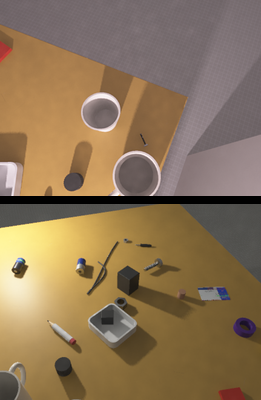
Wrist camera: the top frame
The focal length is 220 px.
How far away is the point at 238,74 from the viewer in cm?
151.8

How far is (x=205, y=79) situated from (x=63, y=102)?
3.975 feet

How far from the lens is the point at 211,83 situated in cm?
149.8

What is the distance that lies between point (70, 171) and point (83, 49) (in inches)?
49.69

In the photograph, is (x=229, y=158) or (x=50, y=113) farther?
(x=229, y=158)

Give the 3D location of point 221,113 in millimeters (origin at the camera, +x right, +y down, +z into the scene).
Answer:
(592, 102, 1432)

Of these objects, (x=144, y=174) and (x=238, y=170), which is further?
(x=238, y=170)

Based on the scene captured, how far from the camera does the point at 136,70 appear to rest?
5.040 ft

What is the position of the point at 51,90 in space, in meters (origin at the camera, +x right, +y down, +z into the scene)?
(-0.187, -0.018, 0.521)

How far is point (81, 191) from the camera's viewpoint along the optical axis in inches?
17.72

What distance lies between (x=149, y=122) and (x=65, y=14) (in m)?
1.49

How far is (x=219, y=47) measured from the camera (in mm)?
1587

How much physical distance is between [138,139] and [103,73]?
179mm

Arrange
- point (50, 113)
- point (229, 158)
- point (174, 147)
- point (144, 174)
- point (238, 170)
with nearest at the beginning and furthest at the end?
point (144, 174)
point (50, 113)
point (238, 170)
point (229, 158)
point (174, 147)

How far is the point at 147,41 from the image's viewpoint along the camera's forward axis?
1.61m

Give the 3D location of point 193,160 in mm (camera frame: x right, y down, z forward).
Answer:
(327, 327, 1147)

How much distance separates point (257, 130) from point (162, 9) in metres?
1.10

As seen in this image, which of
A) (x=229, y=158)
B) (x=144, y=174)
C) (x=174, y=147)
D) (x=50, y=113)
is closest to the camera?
(x=144, y=174)

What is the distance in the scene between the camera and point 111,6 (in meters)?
1.71

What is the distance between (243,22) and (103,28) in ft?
3.45

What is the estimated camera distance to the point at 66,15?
5.541ft

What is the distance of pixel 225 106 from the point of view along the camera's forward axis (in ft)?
4.74
